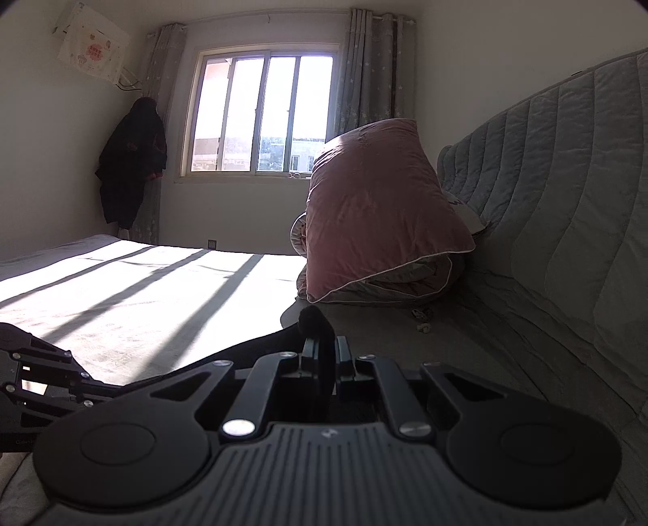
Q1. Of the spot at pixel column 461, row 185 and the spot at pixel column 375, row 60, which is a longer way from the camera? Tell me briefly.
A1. The spot at pixel column 375, row 60 is deeper.

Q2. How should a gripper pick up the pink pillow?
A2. Pinch a corner firmly and lift

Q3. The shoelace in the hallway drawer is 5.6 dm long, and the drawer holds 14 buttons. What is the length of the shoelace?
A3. 5.6 dm

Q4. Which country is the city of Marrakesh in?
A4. Marrakesh is in Morocco.

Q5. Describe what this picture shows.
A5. A sunlit bedroom with a bed, a pink pillow on folded bedding, a window with grey curtains and dark clothing hanging on the left, seen past black gripper parts.

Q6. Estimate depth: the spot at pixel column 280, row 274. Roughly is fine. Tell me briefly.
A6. 115 cm, roughly.

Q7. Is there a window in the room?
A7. Yes, there is

